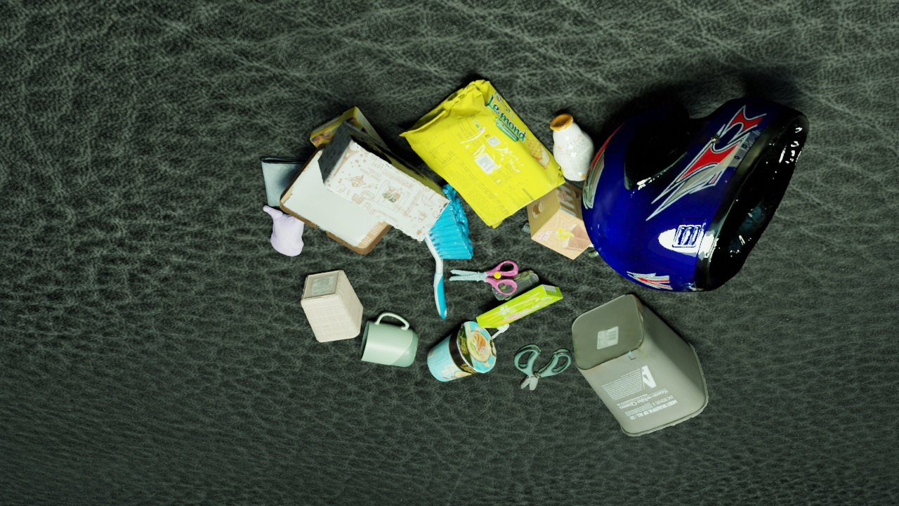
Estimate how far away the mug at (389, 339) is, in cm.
134.0
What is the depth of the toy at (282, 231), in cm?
114.7
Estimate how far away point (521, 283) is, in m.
1.230
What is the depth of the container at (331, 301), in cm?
124.9
